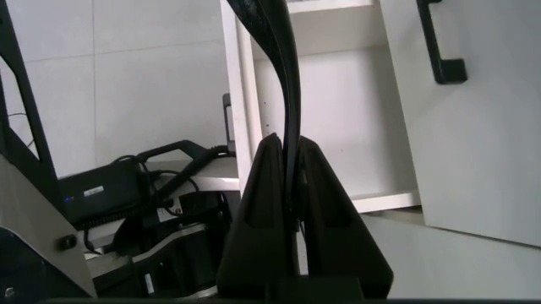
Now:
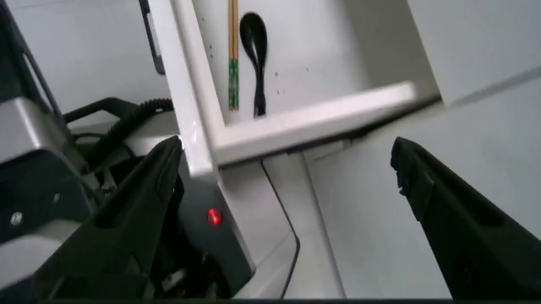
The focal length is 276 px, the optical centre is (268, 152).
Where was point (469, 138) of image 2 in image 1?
[434, 251]
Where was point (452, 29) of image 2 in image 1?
[428, 180]
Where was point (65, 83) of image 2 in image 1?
[150, 113]
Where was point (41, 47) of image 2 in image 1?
[136, 83]
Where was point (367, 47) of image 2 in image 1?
[391, 136]
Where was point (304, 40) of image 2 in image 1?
[340, 126]
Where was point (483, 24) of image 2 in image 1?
[443, 188]
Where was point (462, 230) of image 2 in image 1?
on the gripper
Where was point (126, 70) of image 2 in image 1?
[196, 107]
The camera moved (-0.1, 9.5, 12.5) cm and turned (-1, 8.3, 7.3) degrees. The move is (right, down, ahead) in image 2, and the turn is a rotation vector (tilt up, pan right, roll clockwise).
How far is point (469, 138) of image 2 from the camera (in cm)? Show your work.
In image 1: (434, 251)
Lens distortion: small
Without the rotation = (434, 251) rotated by (1, -8.3, -7.3) degrees = (393, 221)
Disparity in y = 221 - 138 = 83 px
Pixels from centre = 221 - 152 = 69 px
Depth = (focal length * move down - pixels from centre * move ahead) / disparity = (276 * 9.5 - 69 * 12.5) / 83 = (2622 - 862.5) / 83 = 1759.5 / 83 = 21.2 cm
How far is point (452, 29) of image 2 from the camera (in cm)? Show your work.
In image 1: (428, 180)
Lens distortion: small
Without the rotation = (428, 180) rotated by (1, -8.3, -7.3) degrees = (380, 157)
Disparity in y = 157 - 29 = 128 px
Pixels from centre = 157 - 152 = 5 px
Depth = (focal length * move down - pixels from centre * move ahead) / disparity = (276 * 9.5 - 5 * 12.5) / 128 = (2622 - 62.5) / 128 = 2559.5 / 128 = 20.0 cm
